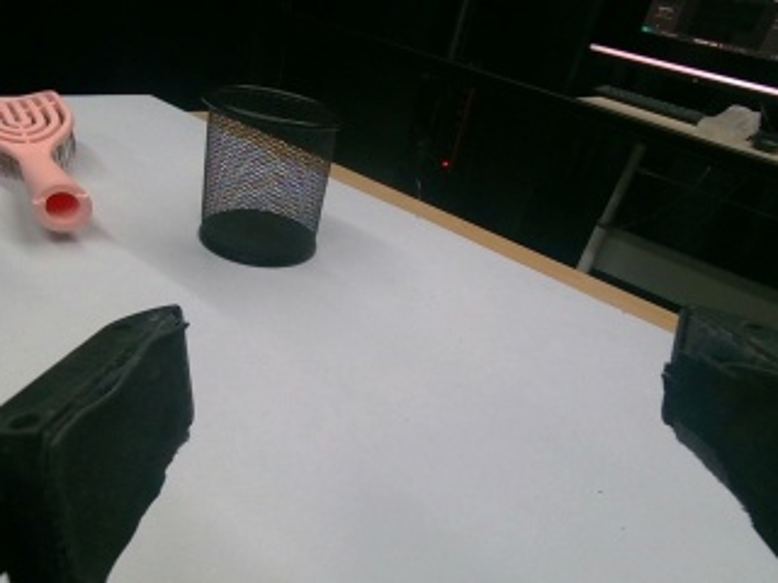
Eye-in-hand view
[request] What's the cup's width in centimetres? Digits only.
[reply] 7.7
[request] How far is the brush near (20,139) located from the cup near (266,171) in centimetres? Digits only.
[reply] 18.8
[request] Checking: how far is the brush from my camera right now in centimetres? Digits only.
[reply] 36.4
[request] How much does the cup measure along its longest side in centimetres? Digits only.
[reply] 12.7
